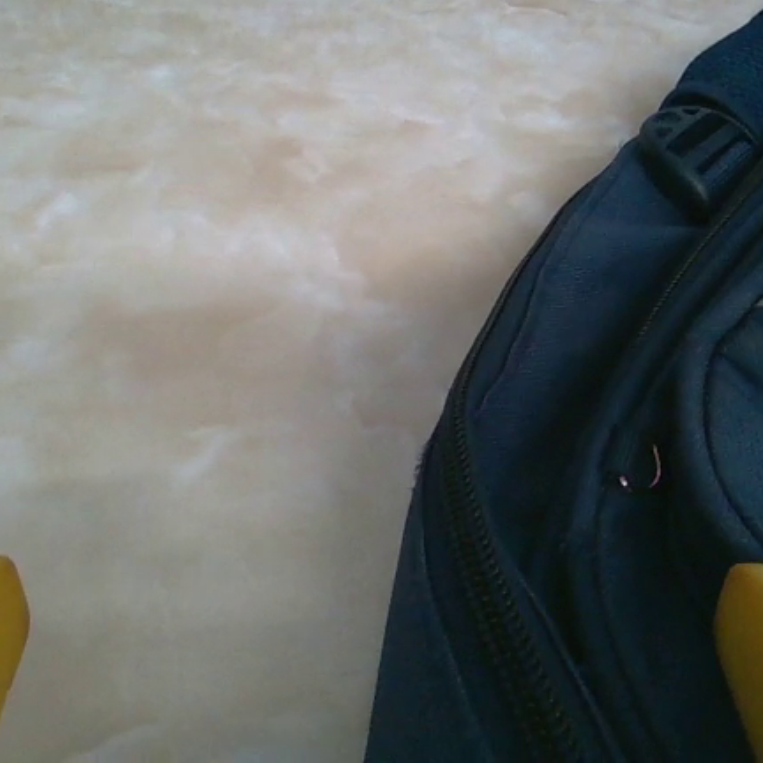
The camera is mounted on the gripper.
you need to point at the black buckle near (x=689, y=156) - up or down in your camera picture?
up
Please estimate how far the side zipper near (x=474, y=567) lies ahead of the gripper tips along its pointing axis. Give it in millimetres. Just the number.
11
How far does the black buckle near (x=689, y=156) lie from the point of view of this shot (millimetres)? Just the number.
192
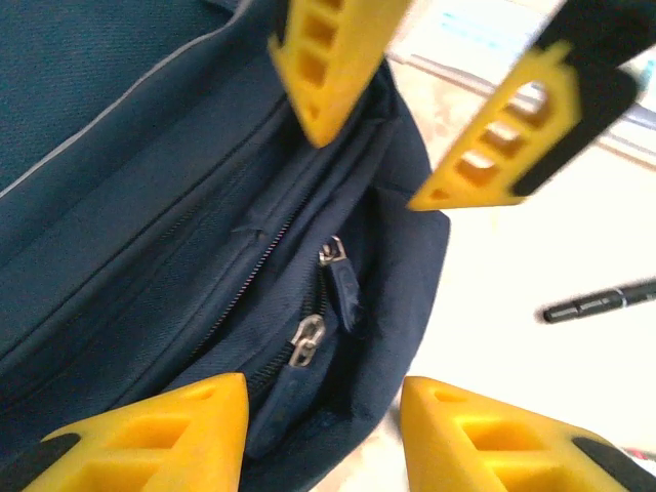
Please estimate how far the zip near (x=251, y=280) lies ahead of the gripper tips along its pointing axis. Give it in millimetres. Just the number.
54
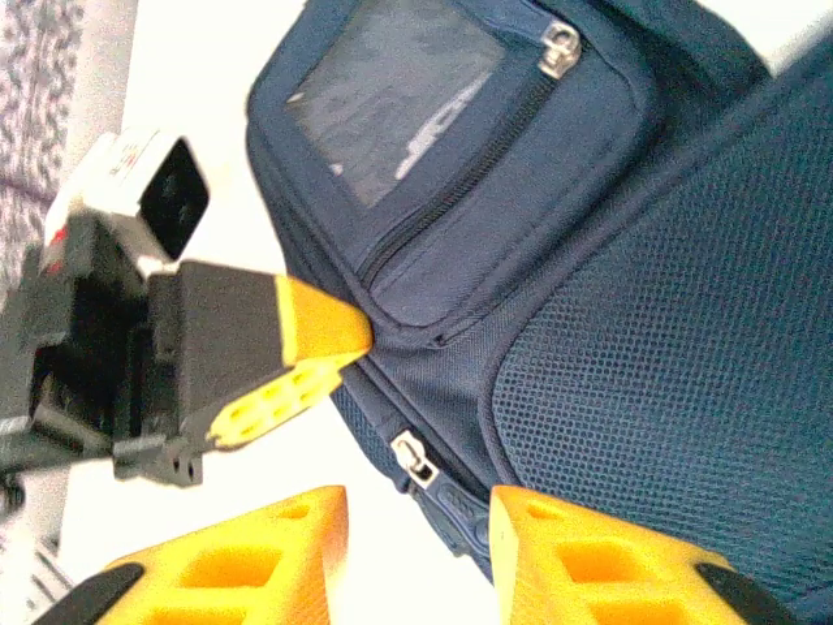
Please estimate how far the windowed pocket near (x=443, y=156) lies ahead of the gripper tips along its pointing axis. Give it in millimetres. Just the number.
128
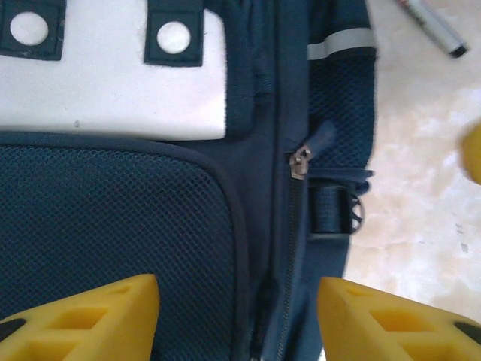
Please estimate how far the black buckle near (x=334, y=208) lies ahead of the gripper tips along its pointing axis. Give it in millimetres. Just the number.
69
